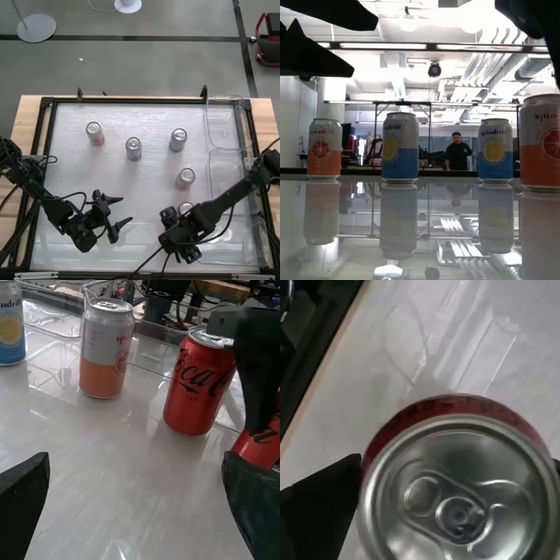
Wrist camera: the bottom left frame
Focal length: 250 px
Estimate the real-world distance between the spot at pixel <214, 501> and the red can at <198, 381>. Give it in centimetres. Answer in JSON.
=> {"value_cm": 12.7}
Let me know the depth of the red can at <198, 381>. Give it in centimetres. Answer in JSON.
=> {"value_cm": 27.9}
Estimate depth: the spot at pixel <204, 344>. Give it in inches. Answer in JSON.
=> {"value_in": 10.2}
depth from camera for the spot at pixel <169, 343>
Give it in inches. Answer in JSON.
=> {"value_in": 22.7}
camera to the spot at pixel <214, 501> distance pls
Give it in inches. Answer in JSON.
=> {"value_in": 10.6}
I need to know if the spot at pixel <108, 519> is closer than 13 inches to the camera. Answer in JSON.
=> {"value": true}
